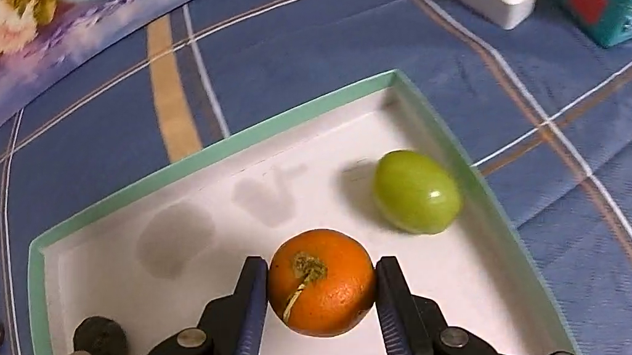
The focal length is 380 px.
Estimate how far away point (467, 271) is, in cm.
19.1
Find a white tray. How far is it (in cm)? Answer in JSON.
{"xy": [220, 147], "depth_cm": 22.8}
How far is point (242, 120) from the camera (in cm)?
26.4
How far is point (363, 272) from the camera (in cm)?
11.2
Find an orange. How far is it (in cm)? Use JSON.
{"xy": [322, 281], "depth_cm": 10.7}
